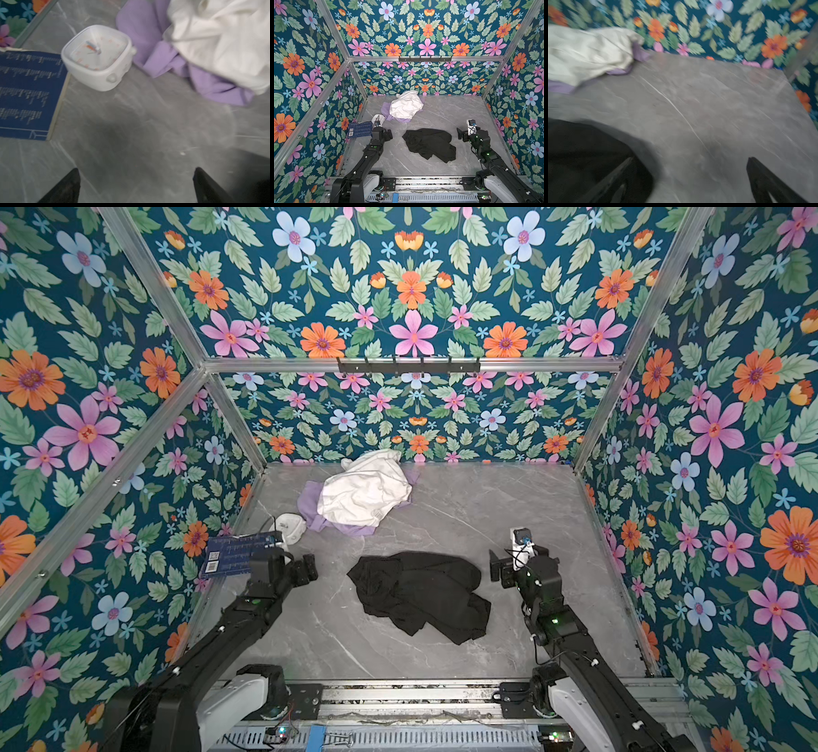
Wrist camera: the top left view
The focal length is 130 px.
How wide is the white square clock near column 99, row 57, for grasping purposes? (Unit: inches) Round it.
Best guess: 4 in.
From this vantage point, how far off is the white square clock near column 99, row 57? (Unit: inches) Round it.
Its depth is about 8 in.
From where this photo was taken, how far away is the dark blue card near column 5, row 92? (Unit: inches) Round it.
Roughly 8 in from the viewpoint.
